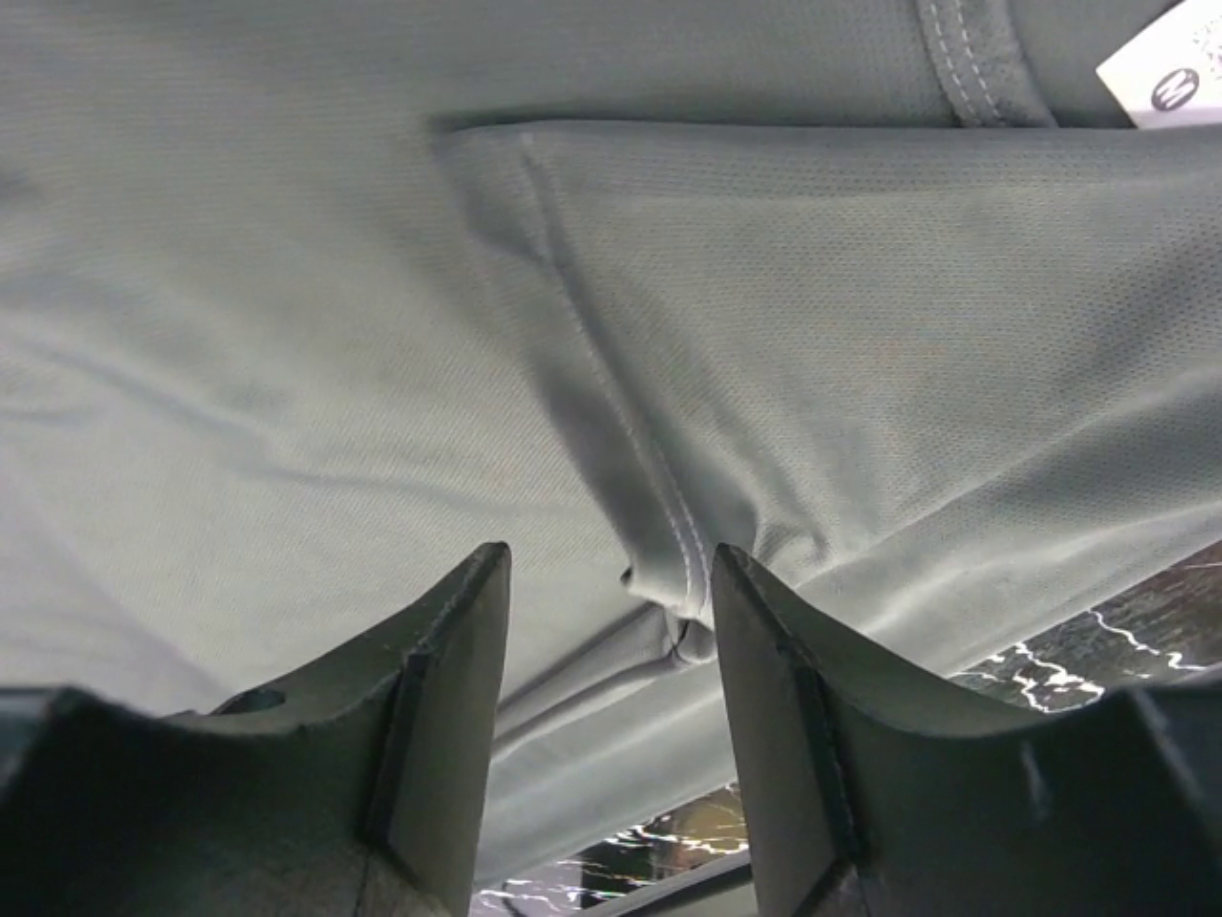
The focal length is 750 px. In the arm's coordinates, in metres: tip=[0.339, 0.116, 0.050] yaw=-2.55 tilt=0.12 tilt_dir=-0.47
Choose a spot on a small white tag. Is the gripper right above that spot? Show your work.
Small white tag: at (1165, 75)
Going straight down, the gripper lands at: (621, 419)
Offset right in the image ~ 0.091 m
Offset up in the image ~ 0.078 m
Image right, in the arm's axes = (cos(yaw), sin(yaw)) = (cos(-2.55), sin(-2.55)) = (-0.830, -0.558)
Image up, in the arm's axes = (-sin(yaw), cos(yaw)) = (0.558, -0.830)
Move = offset right * image right + offset up * image up = 0.091 * (-0.830, -0.558) + 0.078 * (0.558, -0.830) = (-0.032, -0.116) m
Goal = tip + move = (0.339, 0.116) + (-0.032, -0.116) = (0.307, 0.000) m
Distance to move = sqrt((-0.032)**2 + (-0.116)**2) = 0.120 m
Lined up (within 0.02 m)? 0.120 >= 0.02, so no
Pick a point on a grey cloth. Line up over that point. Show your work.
Grey cloth: at (337, 333)
Going straight down, the gripper lands at: (621, 419)
Offset right in the image ~ -0.063 m
Offset up in the image ~ 0.024 m
Image right, in the arm's axes = (cos(yaw), sin(yaw)) = (cos(-2.55), sin(-2.55)) = (-0.830, -0.558)
Image up, in the arm's axes = (-sin(yaw), cos(yaw)) = (0.558, -0.830)
Move = offset right * image right + offset up * image up = -0.063 * (-0.830, -0.558) + 0.024 * (0.558, -0.830) = (0.066, 0.015) m
Goal = tip + move = (0.339, 0.116) + (0.066, 0.015) = (0.405, 0.131) m
Distance to move = sqrt(0.066**2 + 0.015**2) = 0.068 m
Lined up already (within 0.02 m)? 0.068 >= 0.02, so no
